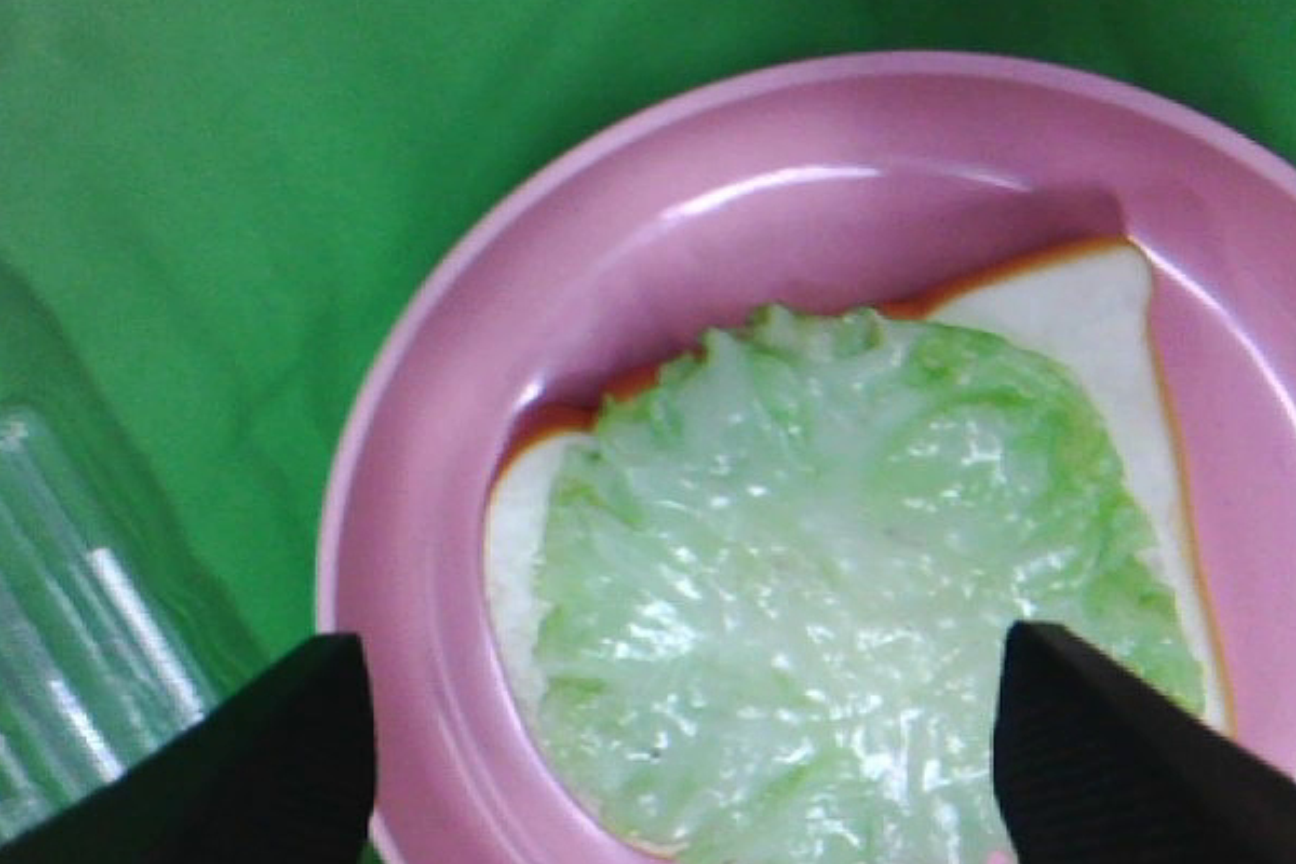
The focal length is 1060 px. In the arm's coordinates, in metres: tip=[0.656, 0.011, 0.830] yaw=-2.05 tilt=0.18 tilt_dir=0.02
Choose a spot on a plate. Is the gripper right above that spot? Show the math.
Plate: at (817, 184)
Where the gripper would land: (708, 523)
Error right in the picture ≈ 0.017 m
Error up in the picture ≈ 0.060 m
Picture right, in the arm's axes = (cos(yaw), sin(yaw)) = (cos(-2.05), sin(-2.05)) = (-0.461, -0.887)
Picture up, in the arm's axes = (-sin(yaw), cos(yaw)) = (0.887, -0.461)
Move = error right × picture right + error up × picture up = 0.017 × (-0.461, -0.887) + 0.060 × (0.887, -0.461) = (0.045, -0.043) m
Target = tip + move = (0.656, 0.011) + (0.045, -0.043) = (0.701, -0.032) m
Length of the move = √(0.045² + (-0.043)²) = 0.062 m
Lined up (within 0.02 m)? 0.062 ≥ 0.02, so no
